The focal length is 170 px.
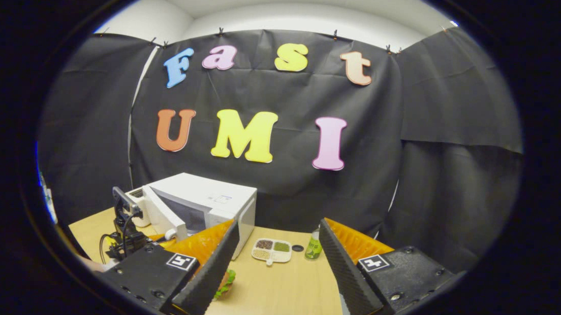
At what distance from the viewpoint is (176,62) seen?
801mm

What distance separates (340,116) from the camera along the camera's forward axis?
2.652 ft

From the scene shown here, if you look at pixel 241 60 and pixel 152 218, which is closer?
pixel 152 218

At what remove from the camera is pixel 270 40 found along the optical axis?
0.796 metres

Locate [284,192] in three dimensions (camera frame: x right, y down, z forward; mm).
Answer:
(24, 216, 870)

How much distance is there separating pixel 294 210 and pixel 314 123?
55.6 centimetres

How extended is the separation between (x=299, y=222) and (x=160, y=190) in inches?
29.56

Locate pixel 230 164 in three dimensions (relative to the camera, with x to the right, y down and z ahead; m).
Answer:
(-0.285, 0.046, 0.899)

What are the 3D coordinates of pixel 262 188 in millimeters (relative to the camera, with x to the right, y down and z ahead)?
(-99, 194, 883)

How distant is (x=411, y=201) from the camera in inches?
24.13

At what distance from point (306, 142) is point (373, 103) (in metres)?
0.473

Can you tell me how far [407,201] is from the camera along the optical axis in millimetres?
640

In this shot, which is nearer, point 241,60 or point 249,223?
point 249,223

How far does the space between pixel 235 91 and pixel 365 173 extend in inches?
36.02

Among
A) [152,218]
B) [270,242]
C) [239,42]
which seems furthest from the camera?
[239,42]

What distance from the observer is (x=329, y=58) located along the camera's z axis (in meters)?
0.786

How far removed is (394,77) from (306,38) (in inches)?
25.19

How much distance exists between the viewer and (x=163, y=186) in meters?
0.552

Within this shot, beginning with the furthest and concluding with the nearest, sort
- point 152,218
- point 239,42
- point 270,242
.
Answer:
point 239,42 > point 270,242 > point 152,218

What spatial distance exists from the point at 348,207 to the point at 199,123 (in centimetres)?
104.2

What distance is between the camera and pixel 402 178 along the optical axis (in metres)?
0.726

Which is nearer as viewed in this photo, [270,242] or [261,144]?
[270,242]

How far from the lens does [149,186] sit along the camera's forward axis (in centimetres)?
51.5
